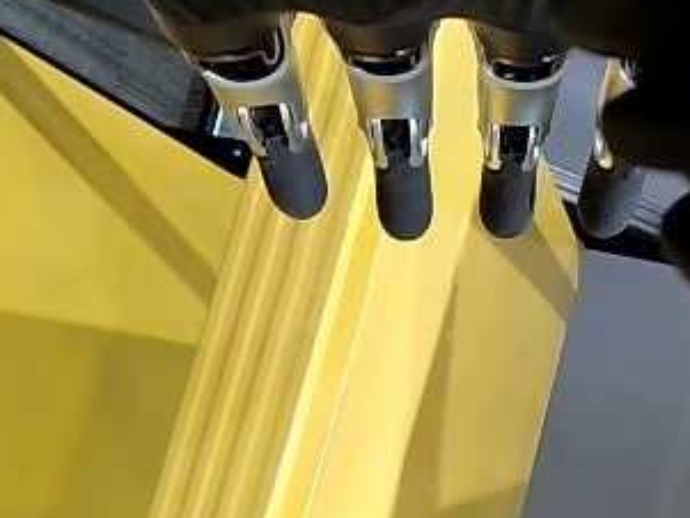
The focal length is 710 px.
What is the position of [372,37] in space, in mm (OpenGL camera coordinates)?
(5, 37, -129)

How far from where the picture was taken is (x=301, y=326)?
0.706 feet

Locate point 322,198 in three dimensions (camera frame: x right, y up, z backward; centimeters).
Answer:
(-0.5, 1.4, -17.7)

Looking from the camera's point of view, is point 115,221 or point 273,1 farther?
point 115,221

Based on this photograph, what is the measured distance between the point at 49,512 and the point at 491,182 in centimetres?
46.6

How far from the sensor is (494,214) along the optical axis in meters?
0.18

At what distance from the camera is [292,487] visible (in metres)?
0.21

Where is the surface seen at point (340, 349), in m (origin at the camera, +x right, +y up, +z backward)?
(-0.001, -0.028, -0.220)

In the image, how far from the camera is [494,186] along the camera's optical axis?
0.17 metres

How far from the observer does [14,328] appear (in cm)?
49.5

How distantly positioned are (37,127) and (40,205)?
0.05 m

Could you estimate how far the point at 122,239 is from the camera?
0.57m

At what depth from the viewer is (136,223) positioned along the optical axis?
22.72 inches

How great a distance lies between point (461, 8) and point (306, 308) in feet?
0.42

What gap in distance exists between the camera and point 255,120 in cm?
14.8

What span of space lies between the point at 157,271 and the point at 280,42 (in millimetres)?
487

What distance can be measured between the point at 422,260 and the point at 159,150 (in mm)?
376

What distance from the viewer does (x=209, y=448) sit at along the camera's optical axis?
0.702 feet

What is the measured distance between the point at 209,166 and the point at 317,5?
0.56m
